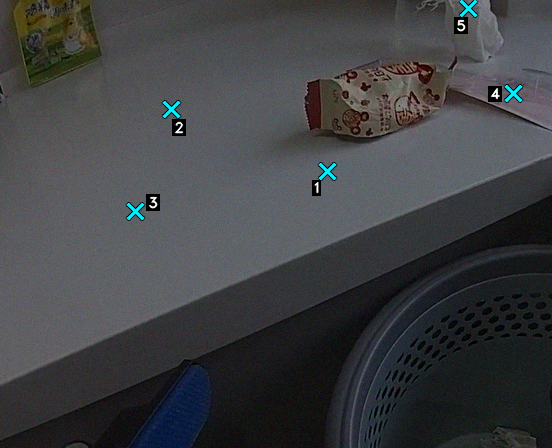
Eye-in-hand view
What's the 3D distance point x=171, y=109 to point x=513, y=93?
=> Around 28.0 centimeters, point to point.
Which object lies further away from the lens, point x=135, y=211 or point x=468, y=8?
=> Point x=468, y=8, it's more distant.
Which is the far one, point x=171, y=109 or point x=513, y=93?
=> That would be point x=171, y=109.
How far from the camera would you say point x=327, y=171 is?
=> Close to 24.2 centimeters.
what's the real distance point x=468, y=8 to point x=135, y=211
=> About 33.9 centimeters, straight-line.
